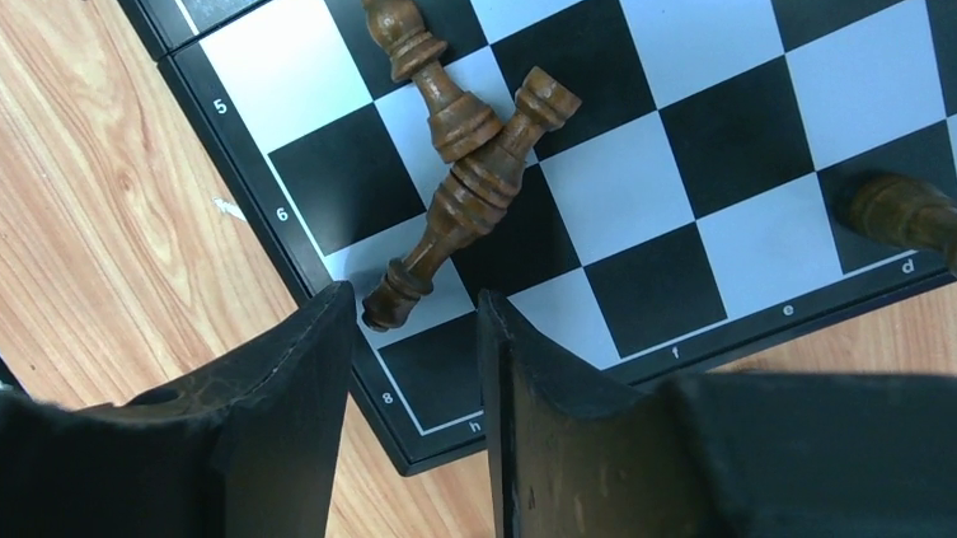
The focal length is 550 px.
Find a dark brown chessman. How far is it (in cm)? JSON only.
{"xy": [479, 187], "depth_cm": 12.7}
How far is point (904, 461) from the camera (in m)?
0.031
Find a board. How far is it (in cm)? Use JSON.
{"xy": [760, 48], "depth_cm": 12.9}
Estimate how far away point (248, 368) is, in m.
0.087
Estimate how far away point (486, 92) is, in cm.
13.5
